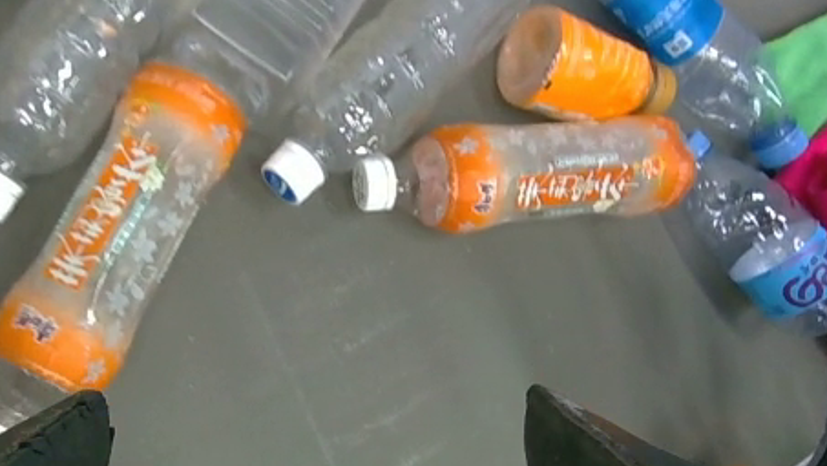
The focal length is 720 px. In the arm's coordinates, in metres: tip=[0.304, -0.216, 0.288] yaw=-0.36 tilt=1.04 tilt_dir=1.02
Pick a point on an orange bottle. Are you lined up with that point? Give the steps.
Orange bottle: pixel (565, 68)
Where the gripper would land if it went straight down: (176, 415)
Gap right in the picture ≈ 0.222 m
Gap up in the picture ≈ 0.208 m
Picture right, in the arm's axes = (cos(yaw), sin(yaw)) = (cos(-0.36), sin(-0.36)) = (0.936, -0.352)
Picture up, in the arm's axes = (-sin(yaw), cos(yaw)) = (0.352, 0.936)
Move = gap right × picture right + gap up × picture up = 0.222 × (0.936, -0.352) + 0.208 × (0.352, 0.936) = (0.281, 0.117) m
Goal = tip + move = (0.304, -0.216) + (0.281, 0.117) = (0.585, -0.099) m
Length of the move = √(0.281² + 0.117²) = 0.304 m
Lined up (within 0.02 m)? 0.304 ≥ 0.02, so no
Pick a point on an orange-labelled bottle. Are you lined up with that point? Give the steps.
Orange-labelled bottle: pixel (468, 178)
Where the gripper would land if it went straight down: (176, 415)
Gap right in the picture ≈ 0.154 m
Gap up in the picture ≈ 0.132 m
Picture right, in the arm's axes = (cos(yaw), sin(yaw)) = (cos(-0.36), sin(-0.36)) = (0.936, -0.352)
Picture up, in the arm's axes = (-sin(yaw), cos(yaw)) = (0.352, 0.936)
Move = gap right × picture right + gap up × picture up = 0.154 × (0.936, -0.352) + 0.132 × (0.352, 0.936) = (0.191, 0.069) m
Goal = tip + move = (0.304, -0.216) + (0.191, 0.069) = (0.495, -0.147) m
Length of the move = √(0.191² + 0.069²) = 0.203 m
Lined up (within 0.02 m)? 0.203 ≥ 0.02, so no
